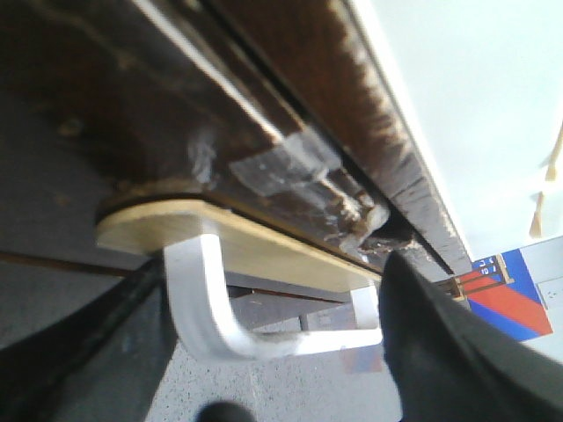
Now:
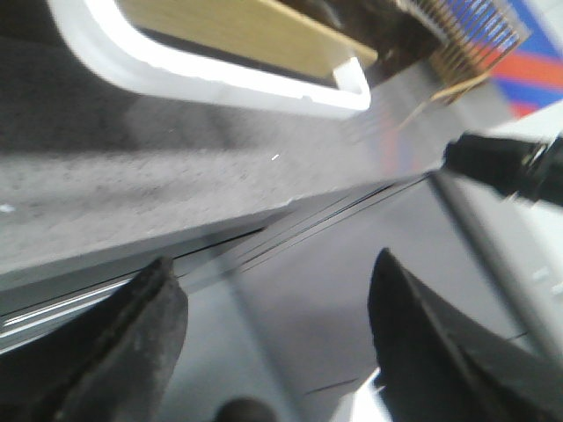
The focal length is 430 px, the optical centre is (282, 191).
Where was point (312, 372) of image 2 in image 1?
out of view
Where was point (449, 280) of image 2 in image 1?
out of view
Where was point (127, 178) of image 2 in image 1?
out of view
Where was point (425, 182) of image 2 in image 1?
out of view
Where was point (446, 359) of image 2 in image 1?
on the gripper
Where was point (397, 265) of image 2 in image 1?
on the gripper
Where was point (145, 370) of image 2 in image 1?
on the gripper
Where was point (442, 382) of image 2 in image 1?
on the gripper
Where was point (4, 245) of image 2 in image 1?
out of view
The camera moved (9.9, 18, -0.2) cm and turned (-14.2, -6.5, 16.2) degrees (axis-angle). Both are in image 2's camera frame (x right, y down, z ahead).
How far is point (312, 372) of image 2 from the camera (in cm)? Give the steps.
Same point in image 1: out of view, so can't triangulate
Estimated depth ≈ 95.6 cm
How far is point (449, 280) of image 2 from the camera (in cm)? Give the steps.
Same point in image 1: out of view, so can't triangulate
Estimated depth ≈ 88.0 cm
